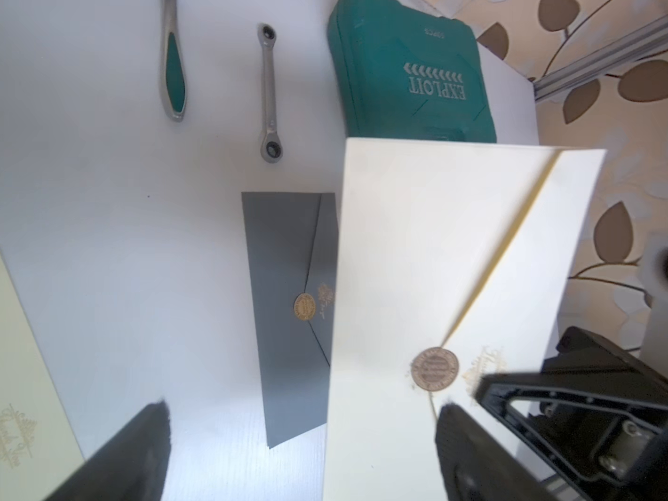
[request] Q: distance between the spot at 217,35 and the green tool case near 401,58, in meters?
[reply] 0.207
[request] How far are the spot at 601,38 and the spot at 427,170 from each other, in meters?
[reply] 0.766
[request] Estimate depth: the spot at 422,410. Use meters.
[reply] 0.192
[request] At what distance from the camera does the spot at 525,474 appear, in meters?
[reply] 0.073
